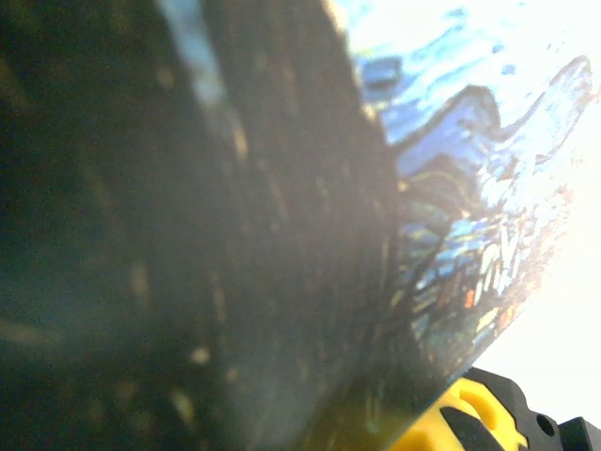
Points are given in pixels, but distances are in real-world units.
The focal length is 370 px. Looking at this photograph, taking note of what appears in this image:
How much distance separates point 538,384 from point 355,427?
63.6cm

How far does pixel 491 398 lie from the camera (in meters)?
0.100

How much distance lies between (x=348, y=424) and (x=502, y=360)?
629mm

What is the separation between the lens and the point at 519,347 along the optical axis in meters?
0.550

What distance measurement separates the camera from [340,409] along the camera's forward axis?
4.8 cm

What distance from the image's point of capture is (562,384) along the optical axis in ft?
1.711

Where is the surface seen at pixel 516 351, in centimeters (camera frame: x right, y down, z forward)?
(33.4, 18.9, 55.3)

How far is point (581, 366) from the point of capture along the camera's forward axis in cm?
50.6

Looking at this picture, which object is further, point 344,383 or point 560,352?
point 560,352

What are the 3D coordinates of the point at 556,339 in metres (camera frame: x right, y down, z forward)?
(0.371, 0.161, 0.521)

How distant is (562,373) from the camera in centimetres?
52.1

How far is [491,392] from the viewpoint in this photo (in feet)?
0.339

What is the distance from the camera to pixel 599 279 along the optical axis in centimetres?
48.4

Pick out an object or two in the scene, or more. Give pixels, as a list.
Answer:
- box (470,188)

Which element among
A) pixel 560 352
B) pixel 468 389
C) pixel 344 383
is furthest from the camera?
pixel 560 352

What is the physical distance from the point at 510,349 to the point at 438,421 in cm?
60.6

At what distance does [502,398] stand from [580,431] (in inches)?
1.41

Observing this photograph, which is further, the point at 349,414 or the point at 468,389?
the point at 468,389
